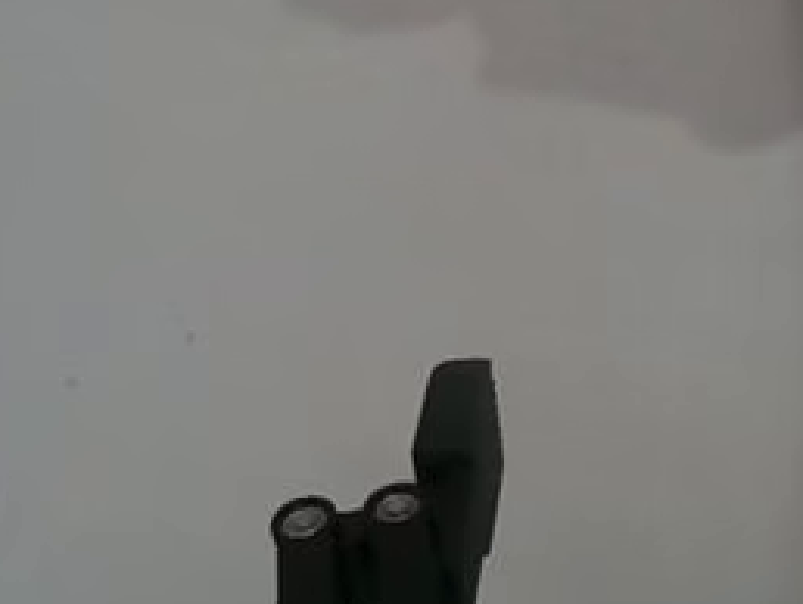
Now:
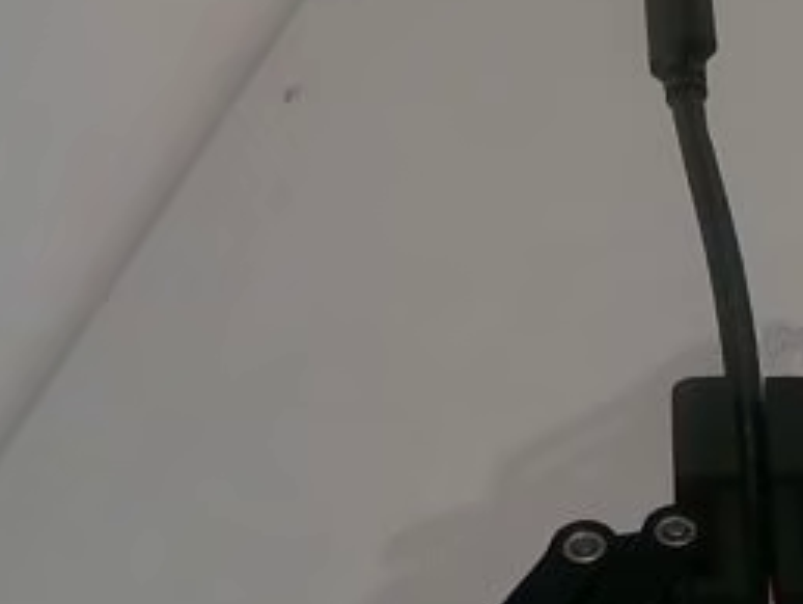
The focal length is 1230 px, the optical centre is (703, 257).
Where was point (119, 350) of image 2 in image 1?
out of view
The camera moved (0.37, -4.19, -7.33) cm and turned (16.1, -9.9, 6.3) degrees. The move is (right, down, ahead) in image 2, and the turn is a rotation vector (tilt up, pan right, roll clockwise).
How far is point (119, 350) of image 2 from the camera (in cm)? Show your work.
Same point in image 1: out of view, so can't triangulate
Estimated depth ≈ 44.3 cm
